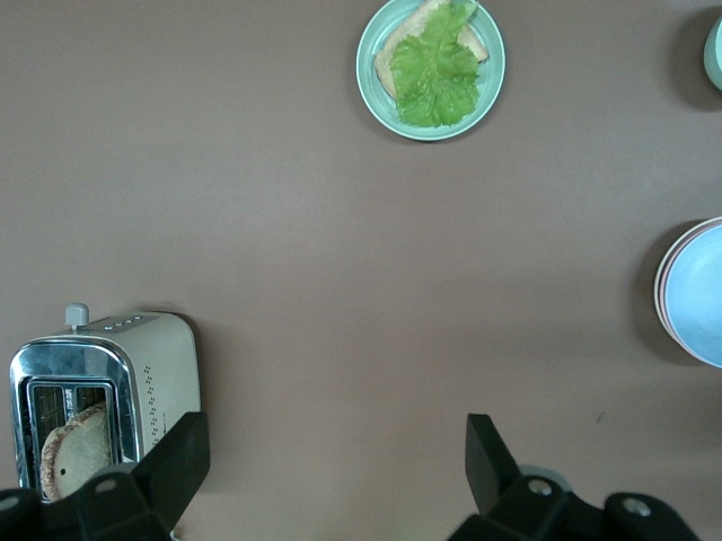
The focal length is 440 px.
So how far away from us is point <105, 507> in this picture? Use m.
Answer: Around 0.099 m.
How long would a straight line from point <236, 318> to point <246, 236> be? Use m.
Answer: About 0.124 m, straight-line.
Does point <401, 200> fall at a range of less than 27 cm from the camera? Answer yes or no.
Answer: No.
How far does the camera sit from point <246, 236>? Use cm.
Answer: Point <246, 236> sits about 64.2 cm away.
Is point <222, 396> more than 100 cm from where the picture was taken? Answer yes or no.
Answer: No.
